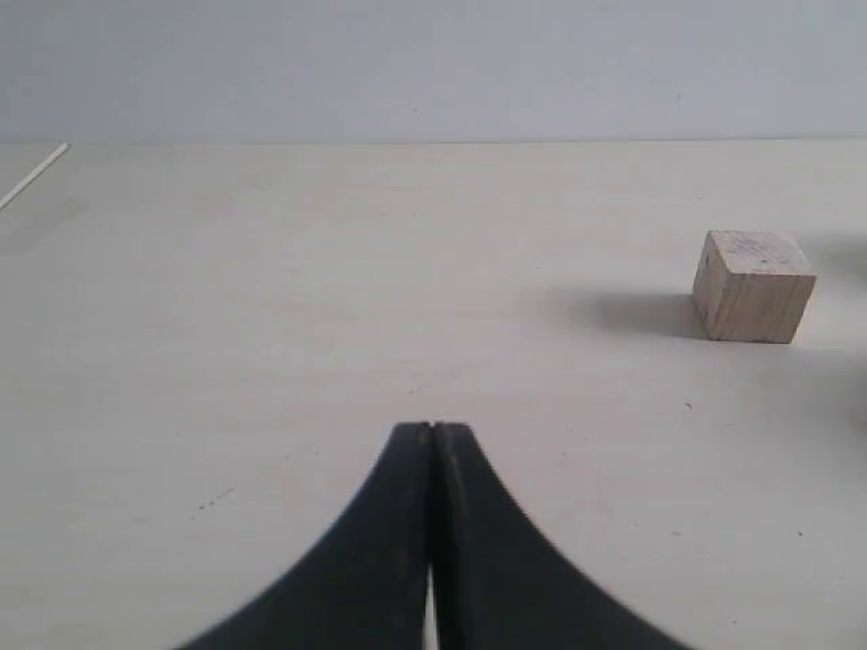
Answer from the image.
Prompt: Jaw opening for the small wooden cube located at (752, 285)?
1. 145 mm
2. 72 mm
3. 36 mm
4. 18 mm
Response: 2.

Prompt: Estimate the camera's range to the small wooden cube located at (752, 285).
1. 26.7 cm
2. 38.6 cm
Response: 2.

